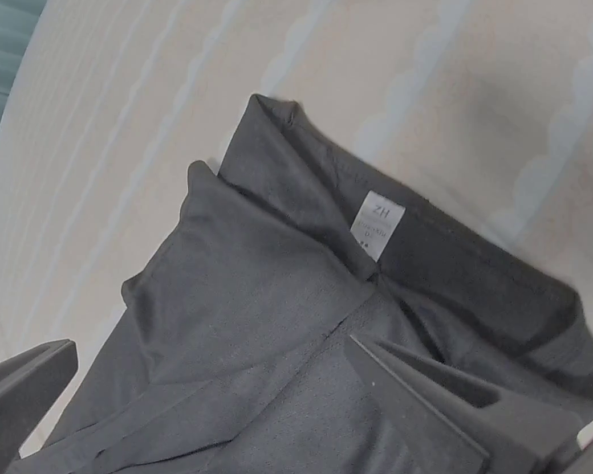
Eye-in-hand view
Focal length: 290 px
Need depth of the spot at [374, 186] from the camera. 14.9 cm
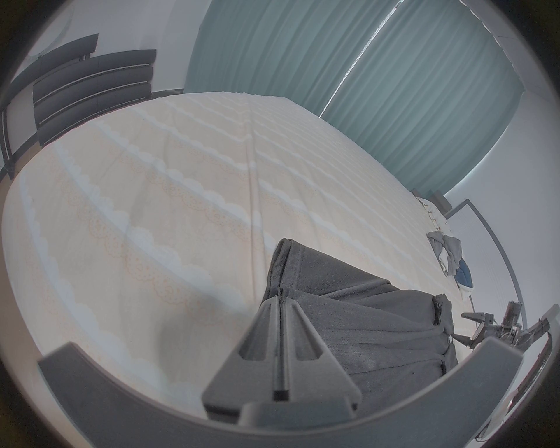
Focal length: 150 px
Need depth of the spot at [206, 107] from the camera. 29.4 cm
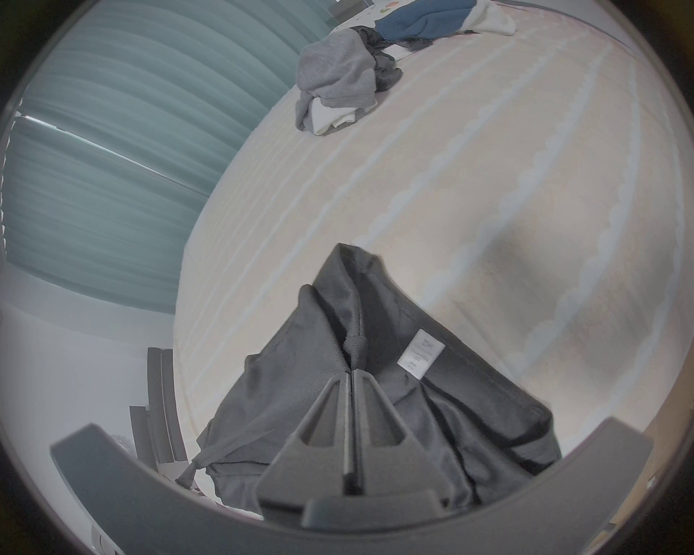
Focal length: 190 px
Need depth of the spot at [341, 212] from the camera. 20.1 cm
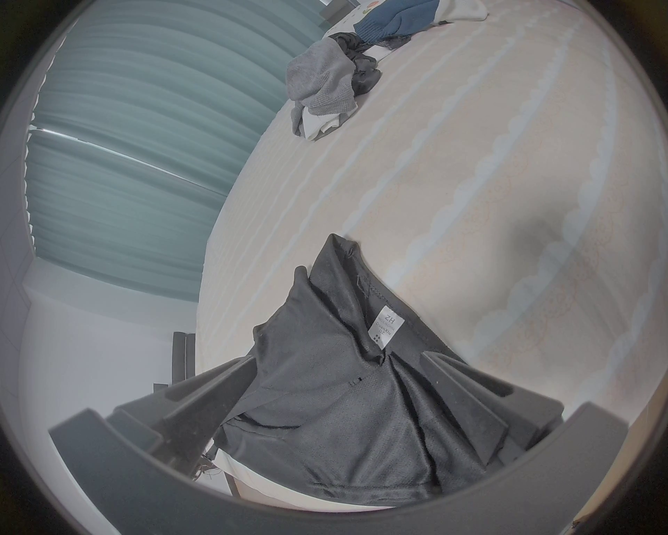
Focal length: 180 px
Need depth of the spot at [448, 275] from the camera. 11.1 cm
